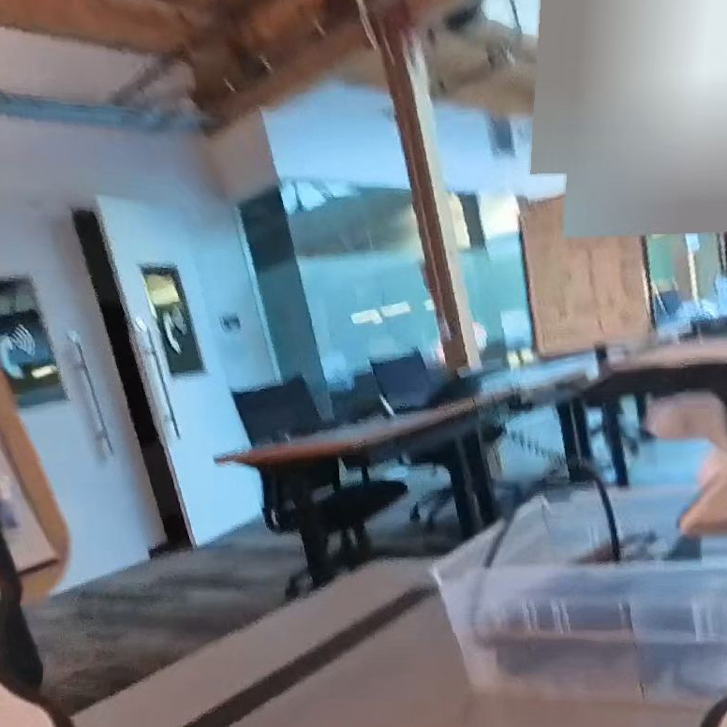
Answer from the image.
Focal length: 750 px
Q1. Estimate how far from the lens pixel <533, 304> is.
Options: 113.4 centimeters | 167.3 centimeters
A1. 167.3 centimeters

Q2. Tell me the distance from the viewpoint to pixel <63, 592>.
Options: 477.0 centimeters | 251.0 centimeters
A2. 477.0 centimeters

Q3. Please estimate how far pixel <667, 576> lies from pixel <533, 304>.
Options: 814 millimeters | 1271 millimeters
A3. 1271 millimeters

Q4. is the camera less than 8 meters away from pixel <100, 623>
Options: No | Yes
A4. Yes

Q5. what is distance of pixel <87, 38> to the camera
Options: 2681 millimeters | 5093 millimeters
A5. 5093 millimeters

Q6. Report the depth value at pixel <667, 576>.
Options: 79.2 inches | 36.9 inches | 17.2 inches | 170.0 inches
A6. 17.2 inches

